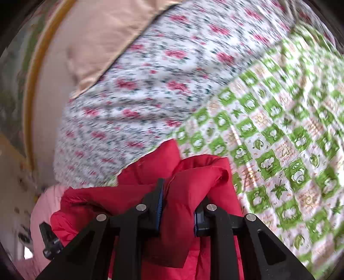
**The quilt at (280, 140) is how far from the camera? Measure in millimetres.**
181 millimetres

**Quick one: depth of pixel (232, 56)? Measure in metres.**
0.252 metres

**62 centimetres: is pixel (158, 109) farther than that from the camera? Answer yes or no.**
no

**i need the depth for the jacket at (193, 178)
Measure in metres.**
0.099 metres

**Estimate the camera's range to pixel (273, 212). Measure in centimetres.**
13.9 centimetres

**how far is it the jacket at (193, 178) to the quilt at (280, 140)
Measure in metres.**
0.196 metres

